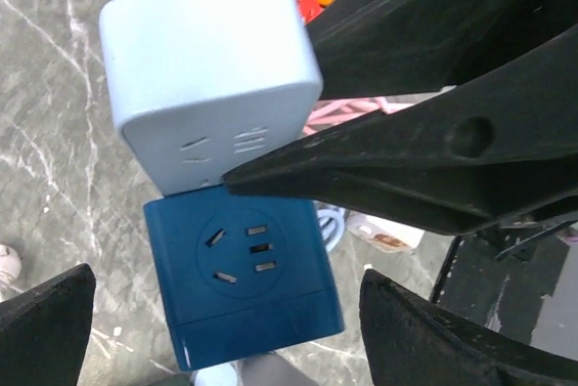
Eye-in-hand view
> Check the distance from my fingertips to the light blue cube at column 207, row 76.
It measures 8.0 cm.
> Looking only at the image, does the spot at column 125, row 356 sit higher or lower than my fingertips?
The spot at column 125, row 356 is lower in the image.
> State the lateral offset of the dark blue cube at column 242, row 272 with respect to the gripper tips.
Close to 0.5 cm right.
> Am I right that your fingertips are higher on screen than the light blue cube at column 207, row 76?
No.
